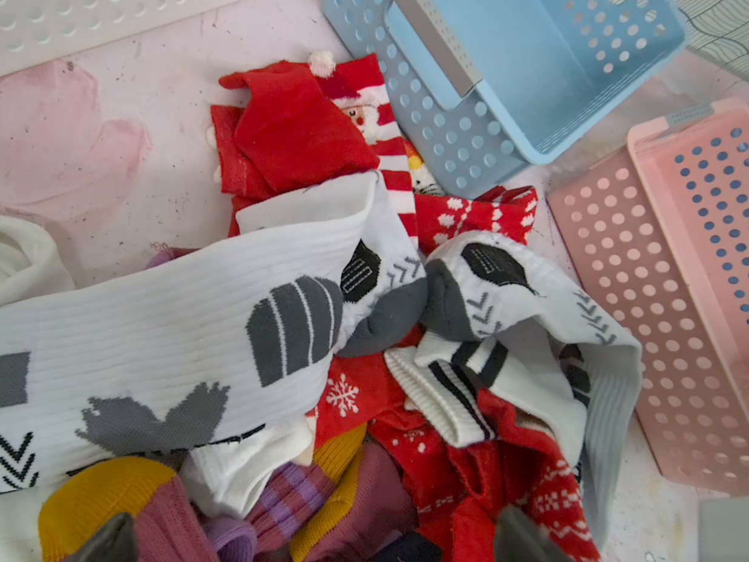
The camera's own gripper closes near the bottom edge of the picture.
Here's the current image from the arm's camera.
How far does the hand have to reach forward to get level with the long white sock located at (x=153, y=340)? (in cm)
approximately 9.7 cm
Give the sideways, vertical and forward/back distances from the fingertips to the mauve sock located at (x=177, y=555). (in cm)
left by 5.3 cm, down by 6.3 cm and forward by 3.7 cm
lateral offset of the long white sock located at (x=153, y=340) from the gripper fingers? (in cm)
left by 7.4 cm
